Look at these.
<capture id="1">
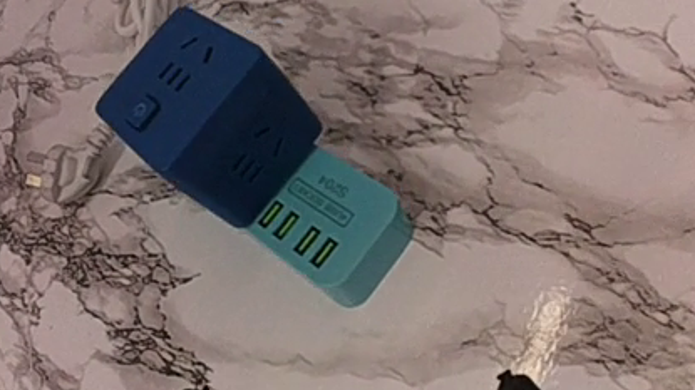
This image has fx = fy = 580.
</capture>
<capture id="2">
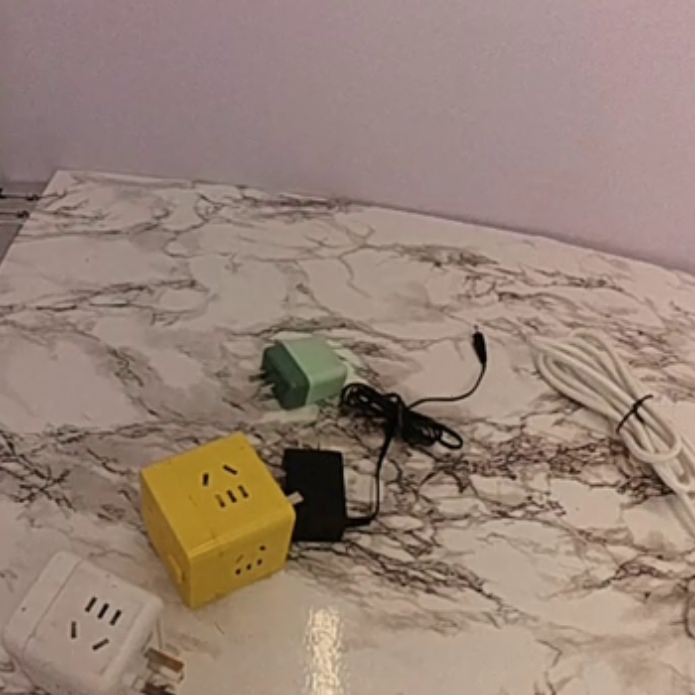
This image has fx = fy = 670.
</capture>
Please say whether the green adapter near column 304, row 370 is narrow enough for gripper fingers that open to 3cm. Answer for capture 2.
no
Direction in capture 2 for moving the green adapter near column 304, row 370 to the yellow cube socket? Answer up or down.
down
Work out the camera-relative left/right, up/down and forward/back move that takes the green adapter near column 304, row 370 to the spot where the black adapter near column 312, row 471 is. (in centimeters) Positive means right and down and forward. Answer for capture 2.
[0.9, 6.1, -4.9]
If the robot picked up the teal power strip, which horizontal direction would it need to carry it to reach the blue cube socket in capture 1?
left
